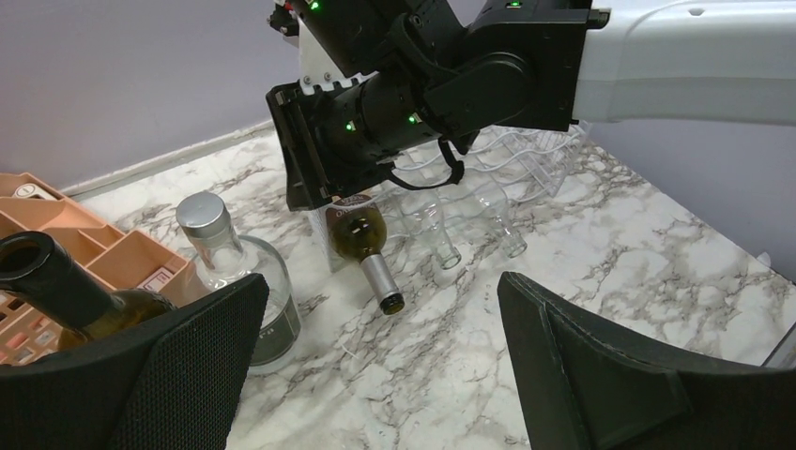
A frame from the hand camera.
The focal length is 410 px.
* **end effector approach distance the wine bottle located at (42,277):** 26 millimeters
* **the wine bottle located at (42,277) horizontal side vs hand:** Left
